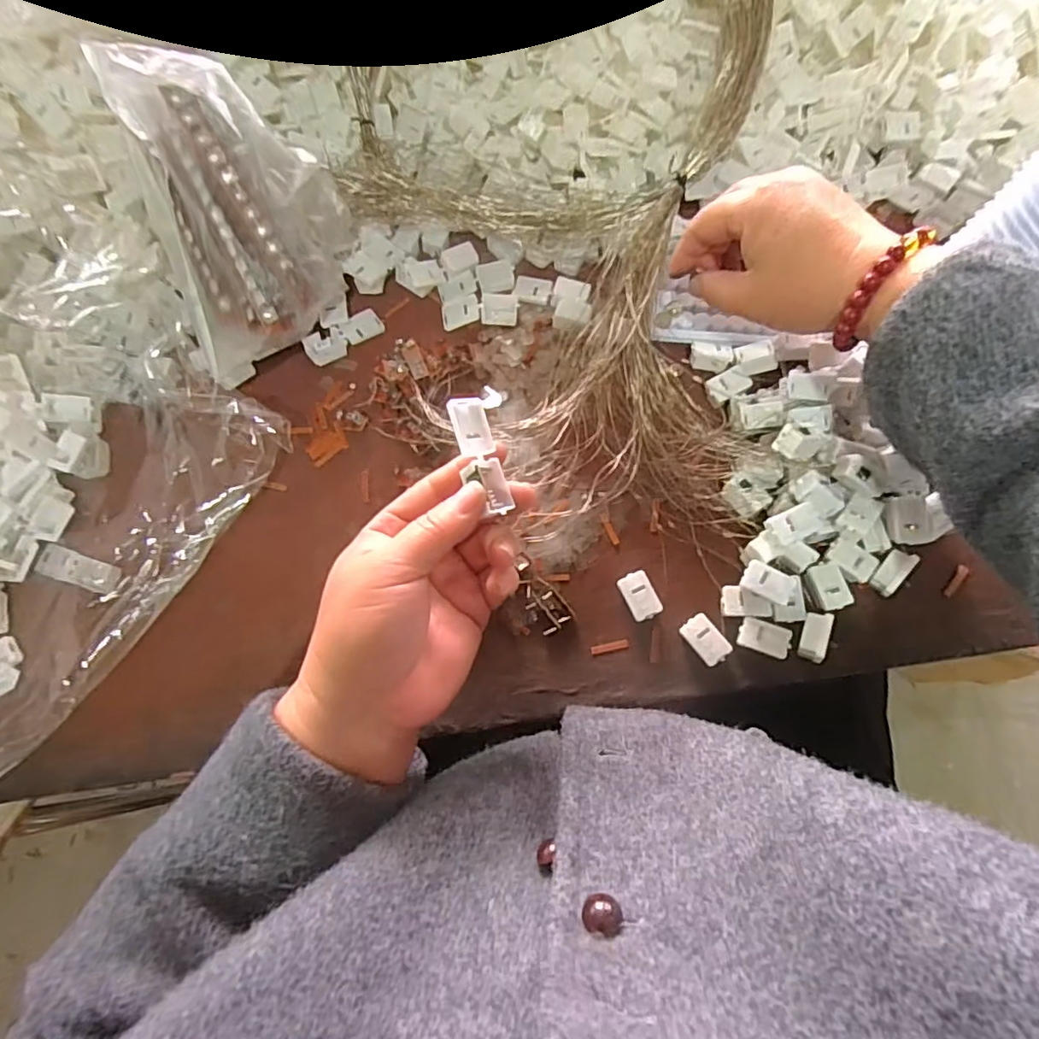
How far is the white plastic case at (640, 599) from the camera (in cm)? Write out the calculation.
Endpoints: (628, 573), (652, 619)
Real size ≈ 3.1 cm
Apparent size = √((652 - 628)² + (619 - 573)²) = 52 px
Focal length ≈ 570 px
Depth = focal length · real size / apparent size = 570 · 3.1 / 52 = 34.0 cm
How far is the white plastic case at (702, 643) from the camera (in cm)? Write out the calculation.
Endpoints: (688, 619), (724, 661)
Real size ≈ 3.2 cm
Apparent size = √((724 - 688)² + (661 - 619)²) = 55 px
Depth = focal length · real size / apparent size = 570 · 3.2 / 55 = 33.2 cm
